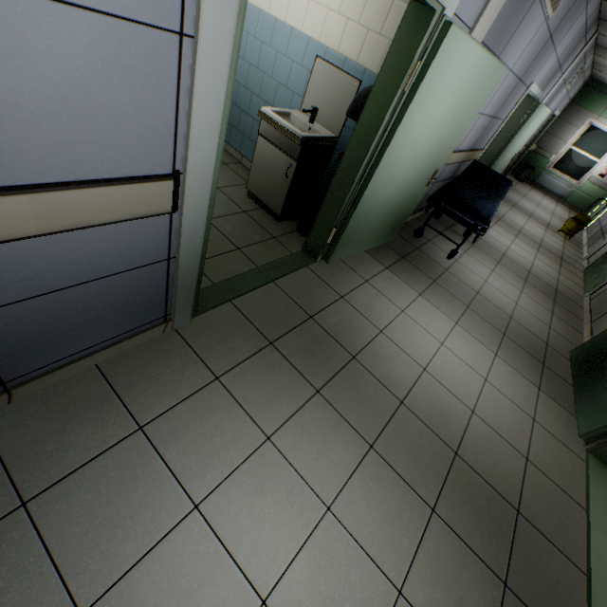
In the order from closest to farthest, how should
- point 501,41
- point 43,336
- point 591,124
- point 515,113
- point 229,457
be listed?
point 43,336, point 229,457, point 501,41, point 515,113, point 591,124

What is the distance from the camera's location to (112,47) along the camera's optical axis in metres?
0.90

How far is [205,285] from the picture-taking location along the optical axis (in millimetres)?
2484

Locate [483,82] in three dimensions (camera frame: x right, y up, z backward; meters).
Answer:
(1.62, 1.99, -2.73)

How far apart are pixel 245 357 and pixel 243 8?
5.92ft

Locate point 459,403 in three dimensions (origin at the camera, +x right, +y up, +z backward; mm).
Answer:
(1327, -851, -2582)

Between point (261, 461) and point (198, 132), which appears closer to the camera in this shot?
point (198, 132)

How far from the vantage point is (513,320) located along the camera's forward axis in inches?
154

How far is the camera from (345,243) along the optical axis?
10.5 ft

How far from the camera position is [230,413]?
1.86 m

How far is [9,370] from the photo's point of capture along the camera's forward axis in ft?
4.61

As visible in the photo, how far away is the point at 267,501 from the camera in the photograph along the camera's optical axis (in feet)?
5.28

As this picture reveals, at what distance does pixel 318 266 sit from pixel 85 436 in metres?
2.37

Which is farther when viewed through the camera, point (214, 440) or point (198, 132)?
point (214, 440)

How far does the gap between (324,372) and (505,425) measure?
1667 mm

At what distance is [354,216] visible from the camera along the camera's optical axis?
9.52ft

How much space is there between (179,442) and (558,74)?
8.73m

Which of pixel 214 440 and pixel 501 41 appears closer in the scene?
pixel 214 440

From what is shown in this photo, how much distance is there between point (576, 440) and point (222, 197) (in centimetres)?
428

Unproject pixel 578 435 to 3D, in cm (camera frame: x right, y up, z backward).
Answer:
(251, -121, -278)

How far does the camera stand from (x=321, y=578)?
4.83 ft

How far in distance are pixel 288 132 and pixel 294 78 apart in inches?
37.8

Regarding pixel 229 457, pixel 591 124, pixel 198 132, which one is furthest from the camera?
pixel 591 124
